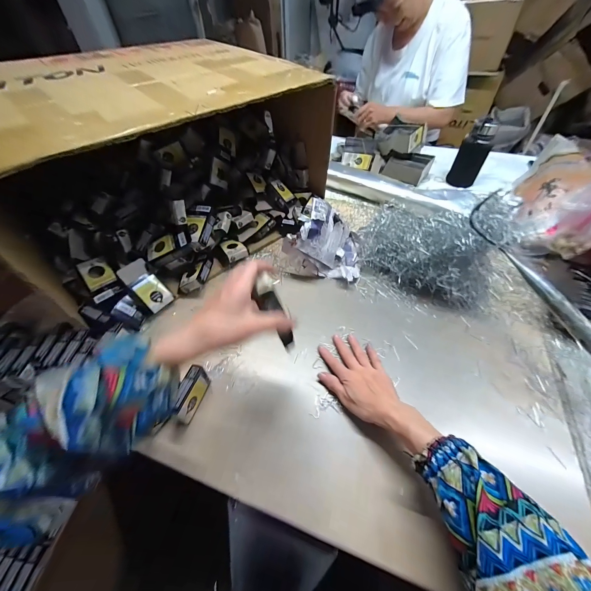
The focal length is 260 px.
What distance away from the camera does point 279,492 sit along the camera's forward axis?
367mm

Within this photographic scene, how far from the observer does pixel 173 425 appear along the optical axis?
39.7 cm

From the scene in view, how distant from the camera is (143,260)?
1.704 ft

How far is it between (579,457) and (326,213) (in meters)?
0.550

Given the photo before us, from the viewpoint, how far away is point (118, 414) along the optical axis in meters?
0.211

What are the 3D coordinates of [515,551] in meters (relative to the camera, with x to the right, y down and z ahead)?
(0.186, 0.216, 0.223)

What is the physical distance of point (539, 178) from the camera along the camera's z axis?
0.681m

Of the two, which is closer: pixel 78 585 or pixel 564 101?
pixel 78 585

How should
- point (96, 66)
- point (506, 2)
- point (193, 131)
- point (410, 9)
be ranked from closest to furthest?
point (96, 66) < point (193, 131) < point (410, 9) < point (506, 2)

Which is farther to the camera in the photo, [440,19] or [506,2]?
[506,2]

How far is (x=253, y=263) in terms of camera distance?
311 millimetres

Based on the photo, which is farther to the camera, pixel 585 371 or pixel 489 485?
pixel 585 371

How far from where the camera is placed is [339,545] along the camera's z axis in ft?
1.078

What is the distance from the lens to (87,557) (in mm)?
441

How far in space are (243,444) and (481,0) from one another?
2322 millimetres

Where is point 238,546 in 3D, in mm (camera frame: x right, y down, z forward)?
(-75, 332, 350)

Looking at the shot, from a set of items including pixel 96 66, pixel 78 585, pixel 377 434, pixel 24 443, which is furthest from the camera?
pixel 96 66

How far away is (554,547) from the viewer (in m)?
0.217

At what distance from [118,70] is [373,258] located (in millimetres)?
609

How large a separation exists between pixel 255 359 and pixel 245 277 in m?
0.218

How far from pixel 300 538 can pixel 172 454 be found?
8.07 inches

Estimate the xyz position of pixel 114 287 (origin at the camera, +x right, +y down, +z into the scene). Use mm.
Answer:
(-329, -14, 482)

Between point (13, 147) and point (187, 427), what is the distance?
454mm
